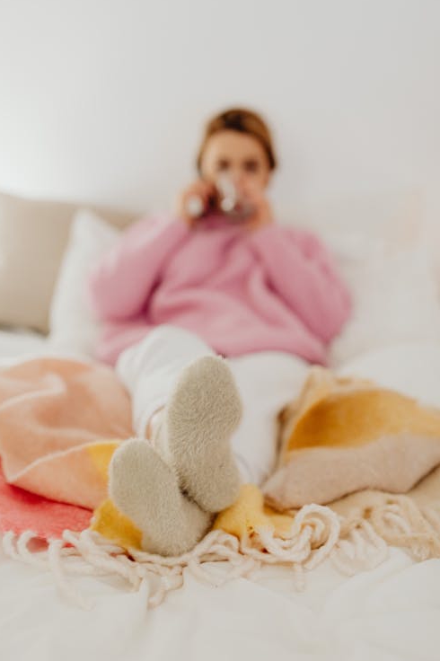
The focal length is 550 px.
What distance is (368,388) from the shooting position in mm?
700

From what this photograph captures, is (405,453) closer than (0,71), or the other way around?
(405,453)

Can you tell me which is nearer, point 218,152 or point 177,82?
point 218,152

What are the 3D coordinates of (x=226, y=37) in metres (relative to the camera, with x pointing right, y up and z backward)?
(0.02, 0.76, -1.42)

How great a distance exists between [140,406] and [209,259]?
50cm

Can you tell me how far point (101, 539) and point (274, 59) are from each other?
4.26ft

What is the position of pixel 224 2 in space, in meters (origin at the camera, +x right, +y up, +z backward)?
(0.01, 0.84, -1.41)

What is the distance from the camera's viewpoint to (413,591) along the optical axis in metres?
0.42

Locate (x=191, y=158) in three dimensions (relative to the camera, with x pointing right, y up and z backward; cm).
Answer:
(-8, 47, -150)

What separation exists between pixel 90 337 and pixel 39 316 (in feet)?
0.55

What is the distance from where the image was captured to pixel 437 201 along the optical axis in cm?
142

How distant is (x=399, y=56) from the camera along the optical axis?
1.35 metres

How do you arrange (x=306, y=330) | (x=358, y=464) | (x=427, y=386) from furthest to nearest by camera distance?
(x=306, y=330), (x=427, y=386), (x=358, y=464)

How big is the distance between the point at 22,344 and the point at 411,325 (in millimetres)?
730

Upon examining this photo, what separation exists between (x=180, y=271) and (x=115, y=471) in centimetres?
65

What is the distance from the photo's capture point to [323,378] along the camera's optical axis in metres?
0.76

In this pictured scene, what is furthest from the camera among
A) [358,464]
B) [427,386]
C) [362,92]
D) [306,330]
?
[362,92]

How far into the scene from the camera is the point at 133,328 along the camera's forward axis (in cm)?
103

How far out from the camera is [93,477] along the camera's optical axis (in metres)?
0.56

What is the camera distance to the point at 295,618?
414mm

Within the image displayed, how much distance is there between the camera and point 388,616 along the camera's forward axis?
15.7 inches

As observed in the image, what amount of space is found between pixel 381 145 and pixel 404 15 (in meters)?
0.30

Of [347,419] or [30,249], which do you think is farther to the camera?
[30,249]
